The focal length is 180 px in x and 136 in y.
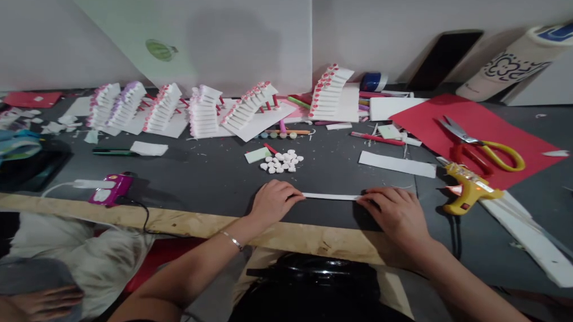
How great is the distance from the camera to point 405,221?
1.000 ft

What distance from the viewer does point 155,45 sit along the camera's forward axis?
0.423 metres

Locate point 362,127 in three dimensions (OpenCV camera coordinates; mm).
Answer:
(199, -116, 484)

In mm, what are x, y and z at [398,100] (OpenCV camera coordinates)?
(294, -211, 495)

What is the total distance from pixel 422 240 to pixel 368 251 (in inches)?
3.90

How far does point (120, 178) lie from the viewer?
16.89 inches

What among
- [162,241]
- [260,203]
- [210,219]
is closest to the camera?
[260,203]

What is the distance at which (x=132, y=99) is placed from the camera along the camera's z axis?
52.2cm

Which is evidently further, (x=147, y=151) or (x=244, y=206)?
(x=147, y=151)

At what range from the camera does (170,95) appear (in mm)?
491

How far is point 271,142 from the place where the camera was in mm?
474

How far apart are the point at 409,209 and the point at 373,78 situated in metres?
0.445

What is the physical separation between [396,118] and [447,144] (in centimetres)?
13.9

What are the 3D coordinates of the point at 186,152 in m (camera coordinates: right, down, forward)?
(-0.286, -0.033, 0.484)

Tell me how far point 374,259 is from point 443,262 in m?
0.105

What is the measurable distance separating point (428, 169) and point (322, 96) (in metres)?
0.334

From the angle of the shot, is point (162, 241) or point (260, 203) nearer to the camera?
point (260, 203)

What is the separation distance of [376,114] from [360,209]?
1.074 ft

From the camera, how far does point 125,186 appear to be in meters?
0.434

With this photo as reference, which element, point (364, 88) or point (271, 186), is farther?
point (364, 88)

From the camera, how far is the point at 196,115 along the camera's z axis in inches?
19.15

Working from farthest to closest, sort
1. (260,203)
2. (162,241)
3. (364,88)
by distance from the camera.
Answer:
1. (162,241)
2. (364,88)
3. (260,203)

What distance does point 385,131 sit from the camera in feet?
1.513
